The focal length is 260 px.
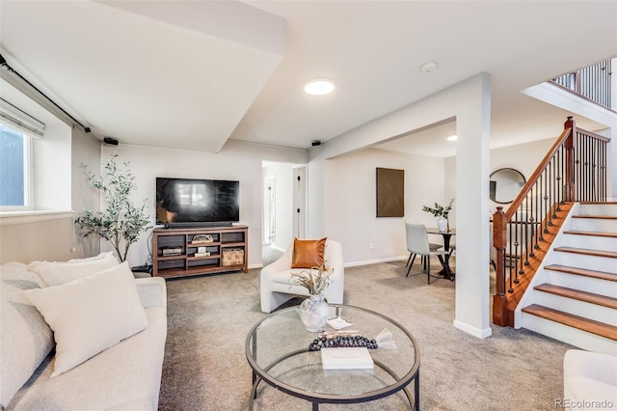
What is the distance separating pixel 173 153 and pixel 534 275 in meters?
4.96

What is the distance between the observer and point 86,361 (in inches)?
46.3

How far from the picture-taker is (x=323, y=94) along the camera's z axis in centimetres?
266

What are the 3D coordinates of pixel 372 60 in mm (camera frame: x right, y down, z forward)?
(514, -1163, 2102)

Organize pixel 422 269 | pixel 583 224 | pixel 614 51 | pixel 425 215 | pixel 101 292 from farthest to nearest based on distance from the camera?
1. pixel 425 215
2. pixel 422 269
3. pixel 583 224
4. pixel 614 51
5. pixel 101 292

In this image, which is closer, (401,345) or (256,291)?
(401,345)

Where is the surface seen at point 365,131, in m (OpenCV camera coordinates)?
(0.81, -1.04, 3.69)

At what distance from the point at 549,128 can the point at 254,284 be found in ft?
16.1

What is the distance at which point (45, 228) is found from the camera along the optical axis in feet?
7.51

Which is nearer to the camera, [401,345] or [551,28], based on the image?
[401,345]

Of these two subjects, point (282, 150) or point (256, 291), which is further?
point (282, 150)

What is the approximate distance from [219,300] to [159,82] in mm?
2346

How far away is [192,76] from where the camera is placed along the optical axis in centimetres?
188

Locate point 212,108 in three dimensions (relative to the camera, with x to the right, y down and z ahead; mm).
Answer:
(-909, -918, 2484)

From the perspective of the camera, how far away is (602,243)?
102 inches

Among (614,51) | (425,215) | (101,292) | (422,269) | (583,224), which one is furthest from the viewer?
(425,215)

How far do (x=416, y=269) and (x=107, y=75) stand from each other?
4749 mm

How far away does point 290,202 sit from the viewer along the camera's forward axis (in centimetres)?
620

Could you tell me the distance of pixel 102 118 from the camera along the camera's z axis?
9.04 ft

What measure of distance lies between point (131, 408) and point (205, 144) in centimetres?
354

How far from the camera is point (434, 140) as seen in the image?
458 cm

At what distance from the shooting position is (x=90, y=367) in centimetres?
114

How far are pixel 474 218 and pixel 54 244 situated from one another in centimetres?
382
